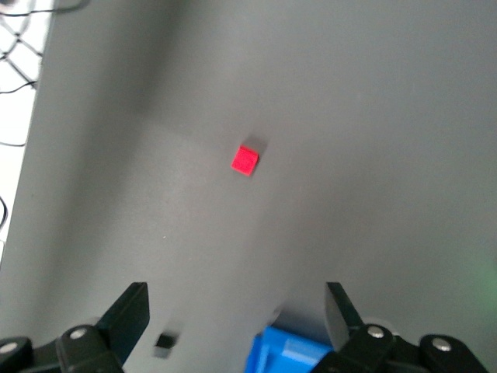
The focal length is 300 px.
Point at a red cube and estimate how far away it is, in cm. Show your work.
Pixel: (245, 158)
Endpoints: (239, 172), (251, 149)
Span in pixels = sqrt((251 - 239)^2 + (172 - 149)^2) = 26 px
Physical span ≈ 4.6 cm
Depth = focal length * physical span / span in pixels = 300 * 4.6 / 26 = 53.1 cm
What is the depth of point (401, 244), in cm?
58.9
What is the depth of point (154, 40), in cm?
49.3
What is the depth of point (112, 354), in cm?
8.8
